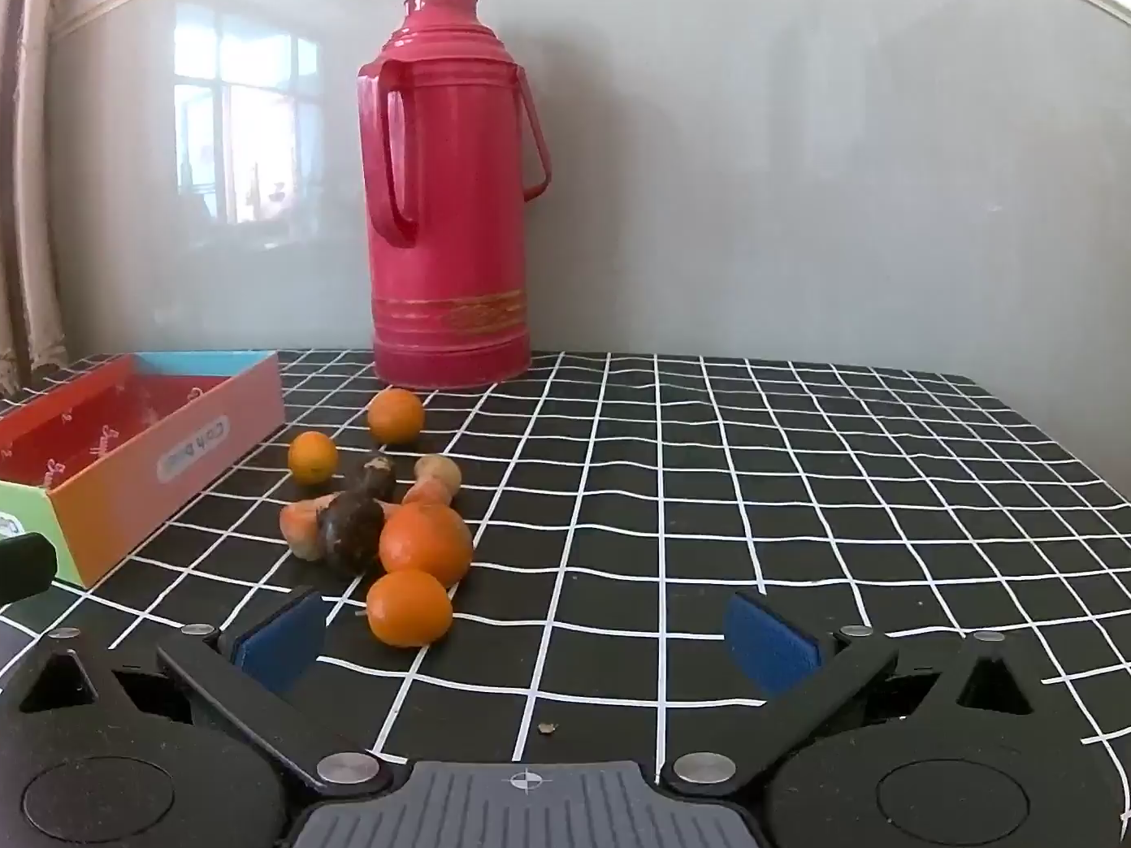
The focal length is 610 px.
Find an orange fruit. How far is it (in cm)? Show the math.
Position in the image: (426, 536)
Edge pixels: (383, 529), (472, 553)
Span in the image = √((472 − 383)² + (553 − 529)²) = 92 px
True span ≈ 4.0 cm
Distance from the camera = focal length × true span / span in the image = 610 × 4.0 / 92 = 26.5 cm
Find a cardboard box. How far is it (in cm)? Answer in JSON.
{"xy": [91, 433], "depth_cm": 41.2}
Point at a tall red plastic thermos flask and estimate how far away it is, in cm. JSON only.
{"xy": [444, 96], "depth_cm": 42.4}
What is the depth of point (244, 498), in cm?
34.5
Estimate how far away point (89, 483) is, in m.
0.25
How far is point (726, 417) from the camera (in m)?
0.45
